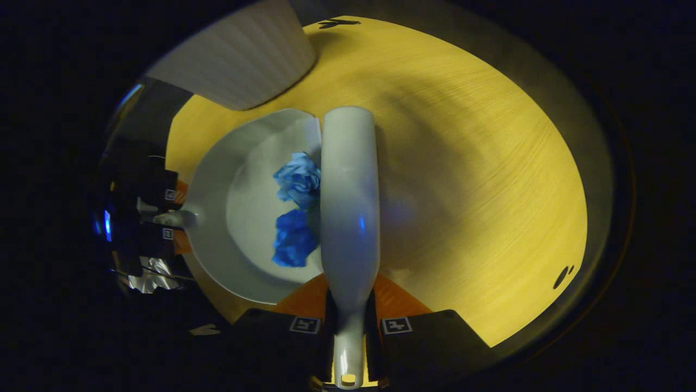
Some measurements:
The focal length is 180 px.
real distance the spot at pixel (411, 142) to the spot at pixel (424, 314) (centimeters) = 15
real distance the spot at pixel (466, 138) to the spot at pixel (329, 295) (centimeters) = 19
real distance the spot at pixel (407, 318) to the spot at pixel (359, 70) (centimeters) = 26
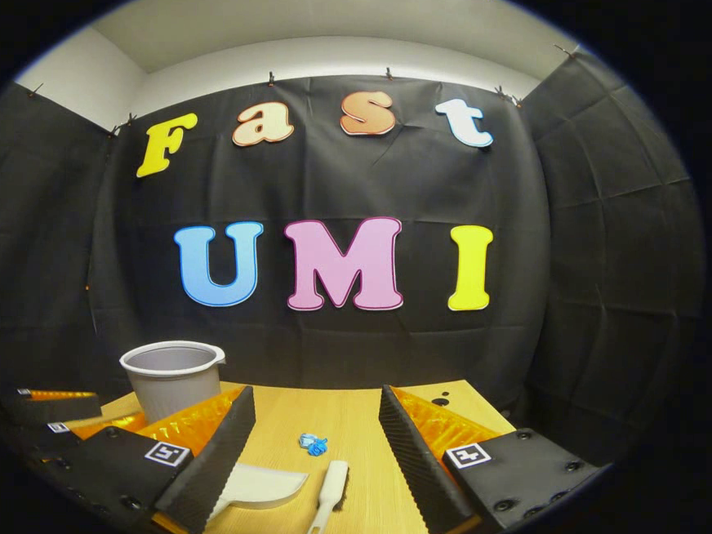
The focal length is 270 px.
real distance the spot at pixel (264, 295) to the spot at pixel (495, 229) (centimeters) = 81
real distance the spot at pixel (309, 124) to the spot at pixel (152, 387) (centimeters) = 103
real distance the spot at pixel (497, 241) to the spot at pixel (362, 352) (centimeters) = 62
